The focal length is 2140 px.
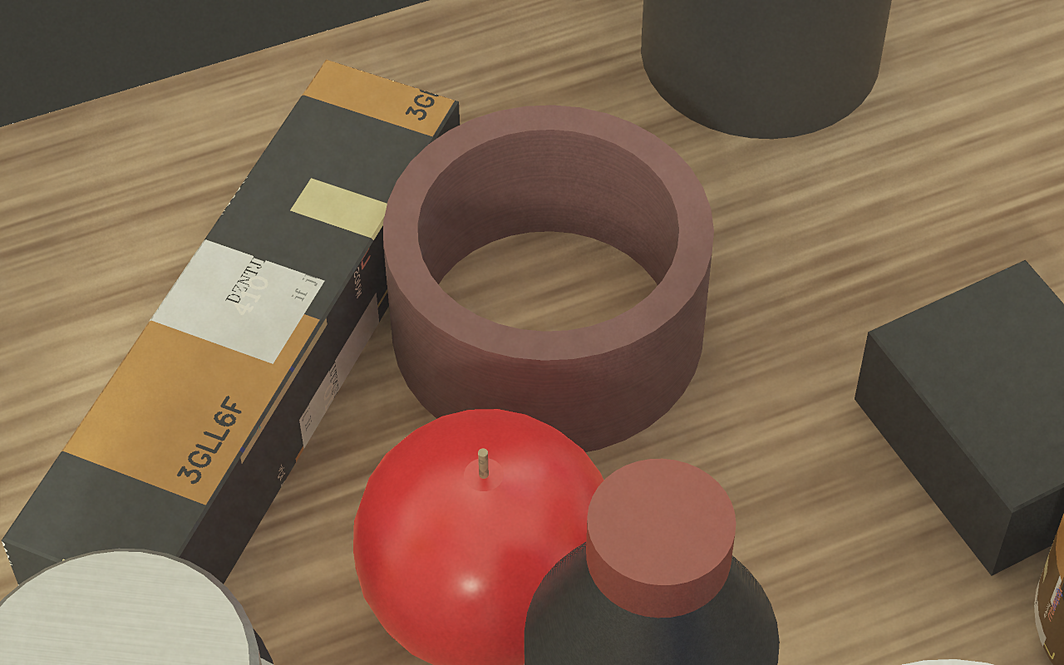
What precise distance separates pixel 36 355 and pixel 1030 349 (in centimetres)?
29.7

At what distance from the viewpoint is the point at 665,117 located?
71.2 cm

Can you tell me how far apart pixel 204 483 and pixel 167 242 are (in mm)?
126

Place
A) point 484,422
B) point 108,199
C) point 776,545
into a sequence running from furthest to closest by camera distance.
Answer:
1. point 108,199
2. point 776,545
3. point 484,422

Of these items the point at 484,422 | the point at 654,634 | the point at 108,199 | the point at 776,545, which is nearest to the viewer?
the point at 654,634

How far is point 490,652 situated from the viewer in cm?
55.2

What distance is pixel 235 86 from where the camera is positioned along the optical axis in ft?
2.37

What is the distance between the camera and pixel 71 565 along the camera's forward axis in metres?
0.48

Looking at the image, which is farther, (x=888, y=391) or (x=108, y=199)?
(x=108, y=199)

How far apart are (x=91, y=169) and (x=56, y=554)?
175 millimetres

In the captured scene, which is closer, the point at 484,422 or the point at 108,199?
the point at 484,422

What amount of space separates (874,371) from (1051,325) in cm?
5.2

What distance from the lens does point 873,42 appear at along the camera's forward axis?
69.3cm

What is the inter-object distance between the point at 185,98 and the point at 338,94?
0.08 metres

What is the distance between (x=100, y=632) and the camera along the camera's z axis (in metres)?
0.47

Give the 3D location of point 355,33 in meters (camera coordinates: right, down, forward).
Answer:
(-0.061, -0.103, 0.736)

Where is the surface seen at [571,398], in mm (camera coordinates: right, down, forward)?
(11, 19, 608)

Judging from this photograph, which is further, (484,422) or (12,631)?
(484,422)

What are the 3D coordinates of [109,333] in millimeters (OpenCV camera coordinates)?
(-130, 0, 659)

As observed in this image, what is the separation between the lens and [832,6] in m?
0.66

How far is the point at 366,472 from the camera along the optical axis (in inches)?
24.72

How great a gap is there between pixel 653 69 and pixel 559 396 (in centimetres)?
15.5

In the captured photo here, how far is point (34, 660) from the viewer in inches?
18.41
